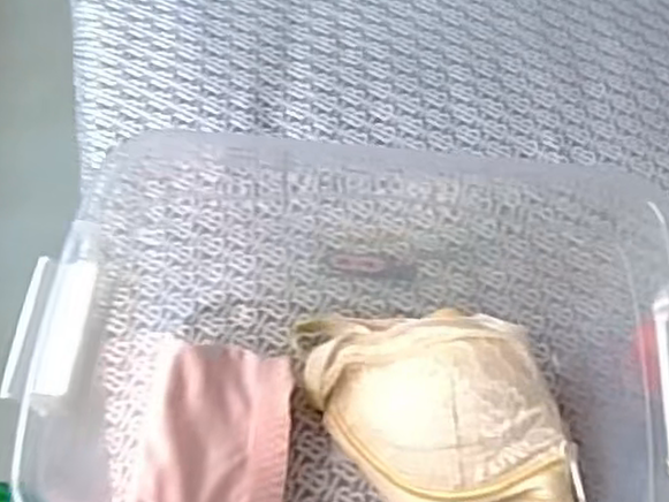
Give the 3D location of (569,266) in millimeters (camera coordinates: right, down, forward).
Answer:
(184, 12, 639)

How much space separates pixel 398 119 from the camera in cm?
70.6

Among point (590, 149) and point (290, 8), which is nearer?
point (590, 149)

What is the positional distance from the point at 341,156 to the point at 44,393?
0.348 meters

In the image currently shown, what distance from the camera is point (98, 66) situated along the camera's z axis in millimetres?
753

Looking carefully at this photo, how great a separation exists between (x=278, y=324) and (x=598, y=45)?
15.91 inches

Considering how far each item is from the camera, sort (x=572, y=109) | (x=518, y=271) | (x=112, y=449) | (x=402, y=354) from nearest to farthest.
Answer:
1. (x=402, y=354)
2. (x=112, y=449)
3. (x=518, y=271)
4. (x=572, y=109)

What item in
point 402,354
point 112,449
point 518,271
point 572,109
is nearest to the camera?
point 402,354

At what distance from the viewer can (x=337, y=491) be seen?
0.560m

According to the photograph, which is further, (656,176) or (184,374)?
(656,176)

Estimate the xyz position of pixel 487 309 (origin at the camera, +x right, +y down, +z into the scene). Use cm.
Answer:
(11.7, 4.4, 62.5)

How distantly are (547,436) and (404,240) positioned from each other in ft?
0.699

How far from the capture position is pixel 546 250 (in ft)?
2.129

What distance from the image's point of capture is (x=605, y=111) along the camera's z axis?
0.720m

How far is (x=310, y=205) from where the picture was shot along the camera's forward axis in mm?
665

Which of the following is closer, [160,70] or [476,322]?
[476,322]

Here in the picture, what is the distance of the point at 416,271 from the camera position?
2.082 ft

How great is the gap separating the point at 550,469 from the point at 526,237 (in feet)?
0.729

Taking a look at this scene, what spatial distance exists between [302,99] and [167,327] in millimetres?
236

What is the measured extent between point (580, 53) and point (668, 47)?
0.086 metres

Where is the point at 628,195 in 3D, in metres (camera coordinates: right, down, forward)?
(0.243, -0.046, 0.672)

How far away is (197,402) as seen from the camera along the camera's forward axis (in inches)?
21.58

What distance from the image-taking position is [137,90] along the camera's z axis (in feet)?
2.396
